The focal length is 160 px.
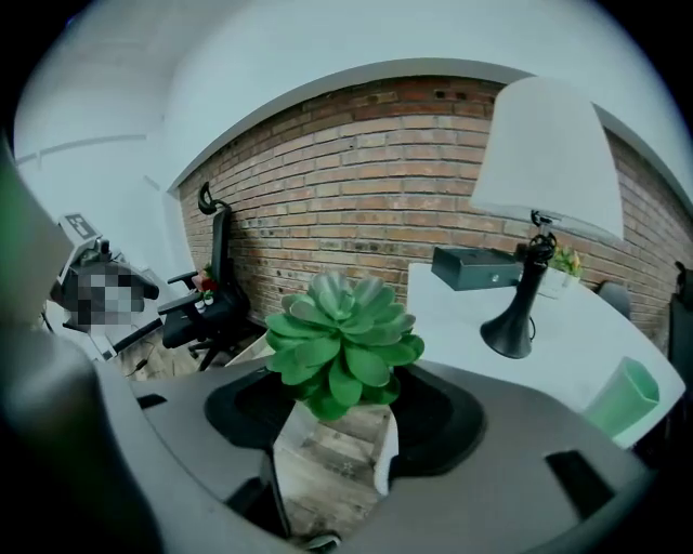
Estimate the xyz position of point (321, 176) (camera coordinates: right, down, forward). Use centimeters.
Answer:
(-9.9, -42.4, 63.8)

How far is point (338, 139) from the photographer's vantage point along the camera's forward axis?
550mm

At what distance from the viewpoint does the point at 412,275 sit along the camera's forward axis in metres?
0.489

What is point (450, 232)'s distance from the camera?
20.61 inches

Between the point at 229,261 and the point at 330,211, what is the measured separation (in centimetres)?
78.9

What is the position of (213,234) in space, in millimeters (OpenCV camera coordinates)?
(-946, -304, 996)

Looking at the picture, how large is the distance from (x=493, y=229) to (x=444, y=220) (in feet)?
0.607

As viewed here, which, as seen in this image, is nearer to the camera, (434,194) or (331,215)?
(434,194)

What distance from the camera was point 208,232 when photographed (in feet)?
3.815

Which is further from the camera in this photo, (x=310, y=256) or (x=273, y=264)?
(x=273, y=264)

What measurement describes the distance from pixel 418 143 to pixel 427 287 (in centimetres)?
49.7

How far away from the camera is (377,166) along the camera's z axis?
0.539 metres

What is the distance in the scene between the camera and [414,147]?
0.466 meters

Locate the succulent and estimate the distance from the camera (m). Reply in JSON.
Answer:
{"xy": [340, 340], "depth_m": 0.068}

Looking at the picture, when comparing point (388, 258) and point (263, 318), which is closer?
point (388, 258)

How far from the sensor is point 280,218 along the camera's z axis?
2.615ft

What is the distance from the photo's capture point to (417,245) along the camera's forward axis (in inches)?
23.26

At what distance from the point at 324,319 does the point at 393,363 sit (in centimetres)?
3.5
